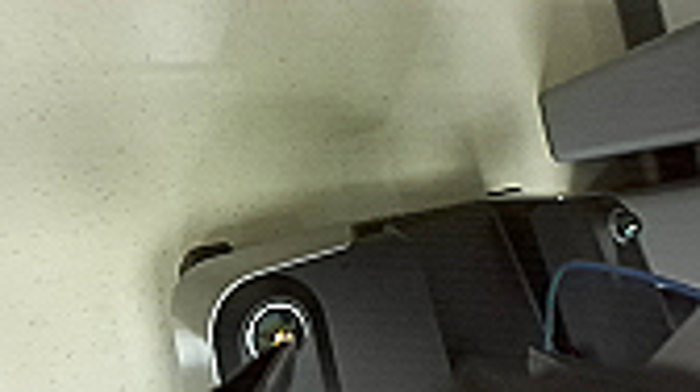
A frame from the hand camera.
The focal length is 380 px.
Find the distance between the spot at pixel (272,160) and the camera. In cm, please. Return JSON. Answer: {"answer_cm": 65.3}
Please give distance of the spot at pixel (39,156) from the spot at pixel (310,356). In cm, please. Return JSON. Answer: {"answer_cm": 46.9}
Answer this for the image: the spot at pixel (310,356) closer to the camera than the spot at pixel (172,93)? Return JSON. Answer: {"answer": true}
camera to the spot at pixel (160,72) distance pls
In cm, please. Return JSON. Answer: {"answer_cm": 59.8}
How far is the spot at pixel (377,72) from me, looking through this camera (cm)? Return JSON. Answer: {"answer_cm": 77.9}
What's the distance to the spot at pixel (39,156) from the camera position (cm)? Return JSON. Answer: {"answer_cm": 51.6}
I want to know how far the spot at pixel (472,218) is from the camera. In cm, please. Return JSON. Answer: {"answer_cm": 52.3}
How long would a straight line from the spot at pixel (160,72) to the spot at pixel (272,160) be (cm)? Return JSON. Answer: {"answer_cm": 22.1}
